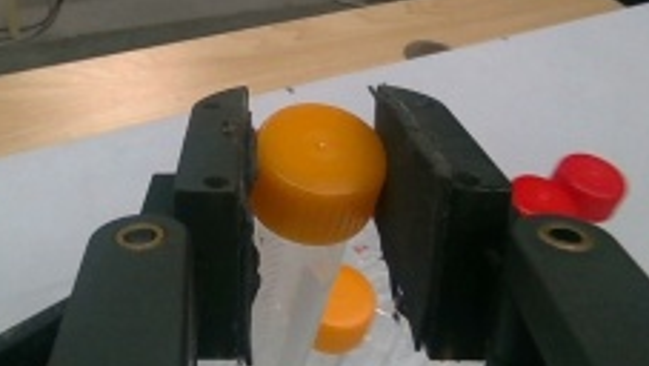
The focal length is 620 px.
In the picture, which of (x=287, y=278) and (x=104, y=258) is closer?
(x=104, y=258)

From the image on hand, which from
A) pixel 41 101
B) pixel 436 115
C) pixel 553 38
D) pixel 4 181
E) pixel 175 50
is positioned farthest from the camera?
pixel 553 38

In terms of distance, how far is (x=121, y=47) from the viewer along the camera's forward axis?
1545mm

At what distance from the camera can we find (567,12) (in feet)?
1.980

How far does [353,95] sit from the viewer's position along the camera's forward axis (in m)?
0.421

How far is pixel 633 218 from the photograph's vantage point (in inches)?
15.25

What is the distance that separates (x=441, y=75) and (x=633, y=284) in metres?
0.398

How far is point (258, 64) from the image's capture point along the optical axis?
1.517 ft

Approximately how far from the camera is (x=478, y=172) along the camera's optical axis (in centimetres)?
8.6

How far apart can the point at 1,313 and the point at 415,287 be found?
0.782 ft

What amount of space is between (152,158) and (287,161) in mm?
261

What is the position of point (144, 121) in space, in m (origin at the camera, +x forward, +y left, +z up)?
(0.396, 0.119, 0.040)

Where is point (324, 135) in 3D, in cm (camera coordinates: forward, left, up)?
(11.5, 0.0, 0.9)

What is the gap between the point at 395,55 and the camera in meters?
0.503

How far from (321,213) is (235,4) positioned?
1.793 meters

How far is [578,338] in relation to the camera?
0.063m

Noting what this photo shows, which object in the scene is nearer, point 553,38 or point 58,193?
point 58,193

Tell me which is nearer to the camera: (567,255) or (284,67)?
(567,255)

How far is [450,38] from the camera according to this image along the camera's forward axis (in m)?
0.535

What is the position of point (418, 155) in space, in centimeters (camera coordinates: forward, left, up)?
(9.2, -1.3, 0.4)

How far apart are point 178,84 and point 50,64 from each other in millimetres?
1195

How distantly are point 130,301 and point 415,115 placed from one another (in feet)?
0.189

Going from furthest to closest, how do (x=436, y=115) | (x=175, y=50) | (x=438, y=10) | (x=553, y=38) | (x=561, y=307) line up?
(x=438, y=10), (x=553, y=38), (x=175, y=50), (x=436, y=115), (x=561, y=307)
